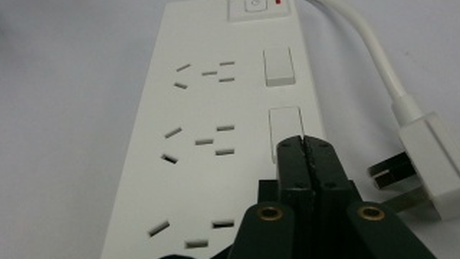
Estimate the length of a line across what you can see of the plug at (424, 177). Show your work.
True span: about 3.6 cm
Endpoints: (400, 128), (445, 218)
Span in pixels = sqrt((445 - 400)^2 + (218 - 128)^2) = 101 px
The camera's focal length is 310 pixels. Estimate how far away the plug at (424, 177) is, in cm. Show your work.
Distance = focal length * true span / span in pixels = 310 * 3.6 / 101 = 11.0 cm
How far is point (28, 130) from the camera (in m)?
0.177
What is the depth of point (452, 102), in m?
0.167
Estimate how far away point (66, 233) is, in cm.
13.7
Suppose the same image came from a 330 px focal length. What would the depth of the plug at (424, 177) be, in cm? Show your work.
Distance = focal length * true span / span in pixels = 330 * 3.6 / 101 = 11.8 cm
